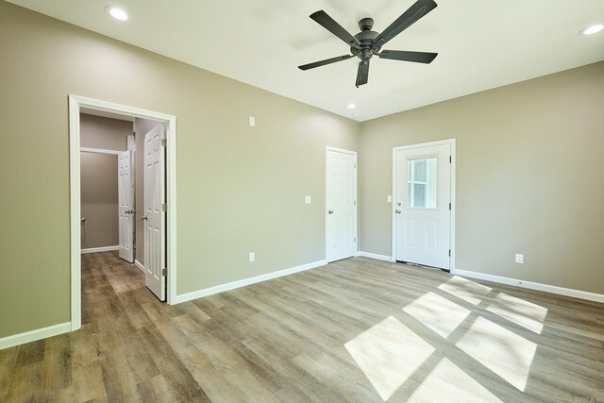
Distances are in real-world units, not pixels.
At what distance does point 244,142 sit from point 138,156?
2.25 meters

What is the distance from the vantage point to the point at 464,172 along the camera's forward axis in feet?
13.4

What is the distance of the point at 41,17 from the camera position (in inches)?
89.3

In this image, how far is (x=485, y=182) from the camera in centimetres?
390

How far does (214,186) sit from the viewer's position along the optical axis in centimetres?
335

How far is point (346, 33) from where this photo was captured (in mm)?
2076

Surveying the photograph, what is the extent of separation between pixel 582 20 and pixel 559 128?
1454 millimetres

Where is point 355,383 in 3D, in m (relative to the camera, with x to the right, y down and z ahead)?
(0.36, 1.24, 1.74)

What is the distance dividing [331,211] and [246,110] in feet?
7.73

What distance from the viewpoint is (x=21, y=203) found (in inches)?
86.8

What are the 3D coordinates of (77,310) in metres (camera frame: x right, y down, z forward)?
(-2.14, 1.04, 2.43)

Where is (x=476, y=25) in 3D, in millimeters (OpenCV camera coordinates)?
(1631, -1653, 2391)

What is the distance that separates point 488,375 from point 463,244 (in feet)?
8.83

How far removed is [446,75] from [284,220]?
120 inches

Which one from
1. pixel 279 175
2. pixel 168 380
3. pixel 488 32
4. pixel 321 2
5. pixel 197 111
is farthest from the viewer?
pixel 279 175

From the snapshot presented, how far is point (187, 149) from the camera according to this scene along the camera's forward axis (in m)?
3.11

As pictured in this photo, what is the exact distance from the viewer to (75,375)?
182 cm

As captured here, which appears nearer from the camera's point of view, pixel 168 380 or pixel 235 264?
pixel 168 380

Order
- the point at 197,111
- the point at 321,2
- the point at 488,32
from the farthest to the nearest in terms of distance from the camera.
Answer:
the point at 197,111 → the point at 488,32 → the point at 321,2

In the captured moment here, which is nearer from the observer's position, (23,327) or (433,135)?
(23,327)

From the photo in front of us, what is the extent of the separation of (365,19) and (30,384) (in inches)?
148

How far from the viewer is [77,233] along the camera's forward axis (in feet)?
8.05
